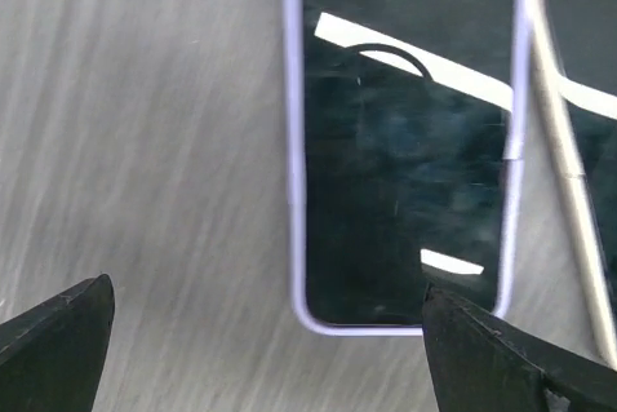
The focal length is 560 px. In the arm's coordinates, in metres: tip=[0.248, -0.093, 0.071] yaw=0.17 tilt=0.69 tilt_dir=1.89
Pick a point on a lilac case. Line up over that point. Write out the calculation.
Lilac case: at (297, 1)
Going straight down, the gripper lands at: (285, 254)
Gap right in the image ≈ 0.003 m
Gap up in the image ≈ 0.086 m
Image right, in the arm's axes = (cos(yaw), sin(yaw)) = (cos(0.17), sin(0.17)) = (0.986, 0.169)
Image up, in the arm's axes = (-sin(yaw), cos(yaw)) = (-0.169, 0.986)
Move = gap right · image right + gap up · image up = 0.003 · (0.986, 0.169) + 0.086 · (-0.169, 0.986) = (-0.012, 0.085) m
New position = tip + move = (0.248, -0.093) + (-0.012, 0.085) = (0.236, -0.008) m
Length of the move = √((-0.012)² + 0.085²) = 0.086 m
Lined up before moving (within 0.02 m)? 0.086 ≥ 0.02, so no
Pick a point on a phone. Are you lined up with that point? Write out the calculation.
Phone: at (407, 54)
Going straight down, the gripper lands at: (285, 254)
Gap right in the image ≈ 0.039 m
Gap up in the image ≈ 0.069 m
Image right, in the arm's axes = (cos(yaw), sin(yaw)) = (cos(0.17), sin(0.17)) = (0.986, 0.169)
Image up, in the arm's axes = (-sin(yaw), cos(yaw)) = (-0.169, 0.986)
Move = gap right · image right + gap up · image up = 0.039 · (0.986, 0.169) + 0.069 · (-0.169, 0.986) = (0.027, 0.075) m
New position = tip + move = (0.248, -0.093) + (0.027, 0.075) = (0.275, -0.018) m
Length of the move = √(0.027² + 0.075²) = 0.080 m
Lined up (within 0.02 m)? 0.080 ≥ 0.02, so no
